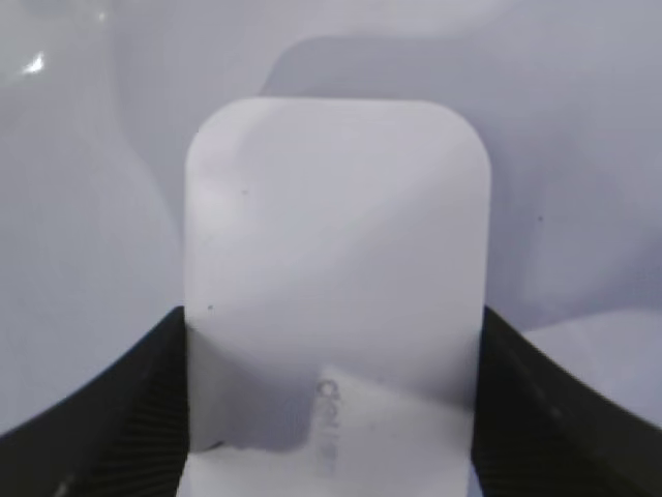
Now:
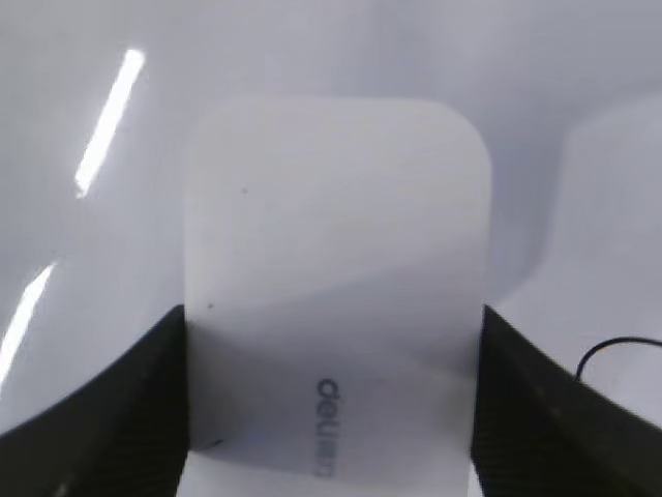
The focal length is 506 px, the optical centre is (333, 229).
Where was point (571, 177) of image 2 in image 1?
out of view
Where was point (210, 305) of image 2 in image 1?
moved
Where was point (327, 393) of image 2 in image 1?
moved
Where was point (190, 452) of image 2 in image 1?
moved
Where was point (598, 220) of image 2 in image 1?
out of view
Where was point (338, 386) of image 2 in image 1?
moved
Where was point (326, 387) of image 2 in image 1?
moved
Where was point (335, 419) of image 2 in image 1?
moved
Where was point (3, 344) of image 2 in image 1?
hidden
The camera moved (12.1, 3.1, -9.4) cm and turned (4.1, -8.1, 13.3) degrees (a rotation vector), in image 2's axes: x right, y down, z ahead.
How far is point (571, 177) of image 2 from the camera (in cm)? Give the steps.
Same point in image 1: out of view, so can't triangulate
Depth by eye ~ 19.2 cm
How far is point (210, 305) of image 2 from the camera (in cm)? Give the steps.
Same point in image 1: it moved, so can't triangulate
Depth by eye ~ 10.5 cm
